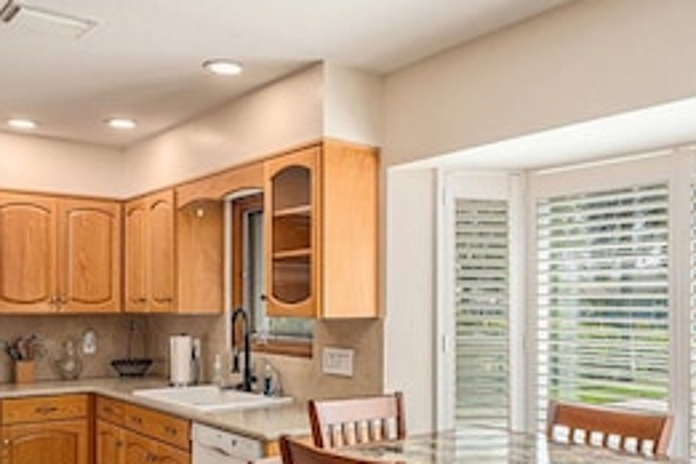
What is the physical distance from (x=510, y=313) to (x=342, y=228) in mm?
857

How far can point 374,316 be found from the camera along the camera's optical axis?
3.34 m

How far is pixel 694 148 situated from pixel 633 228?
0.37 metres

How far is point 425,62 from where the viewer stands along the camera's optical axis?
331cm

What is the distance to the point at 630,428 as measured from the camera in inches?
95.6

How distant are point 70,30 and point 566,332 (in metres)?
2.36

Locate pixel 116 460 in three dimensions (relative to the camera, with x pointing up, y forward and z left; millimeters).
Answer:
(-1283, 4047, 1293)

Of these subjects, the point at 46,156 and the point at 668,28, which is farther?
the point at 46,156

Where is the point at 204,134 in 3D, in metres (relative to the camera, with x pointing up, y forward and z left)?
(0.50, 4.18, 0.78)

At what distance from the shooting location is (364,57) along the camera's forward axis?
129 inches

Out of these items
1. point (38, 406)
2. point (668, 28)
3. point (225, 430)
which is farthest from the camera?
point (38, 406)

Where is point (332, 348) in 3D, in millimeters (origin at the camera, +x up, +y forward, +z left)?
(-581, 3614, 77)

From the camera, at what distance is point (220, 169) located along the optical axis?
13.1 feet

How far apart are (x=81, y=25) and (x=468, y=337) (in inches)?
80.8

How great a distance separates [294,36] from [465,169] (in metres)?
0.95

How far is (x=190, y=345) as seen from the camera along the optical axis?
4542 mm

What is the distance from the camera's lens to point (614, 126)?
266 centimetres

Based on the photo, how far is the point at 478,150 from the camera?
3.07 metres

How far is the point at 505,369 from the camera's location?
334cm

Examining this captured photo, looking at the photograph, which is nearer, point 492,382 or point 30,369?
point 492,382

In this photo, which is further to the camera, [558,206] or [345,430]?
[558,206]

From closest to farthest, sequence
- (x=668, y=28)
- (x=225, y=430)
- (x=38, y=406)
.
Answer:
(x=668, y=28) → (x=225, y=430) → (x=38, y=406)

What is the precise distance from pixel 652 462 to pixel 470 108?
152 cm
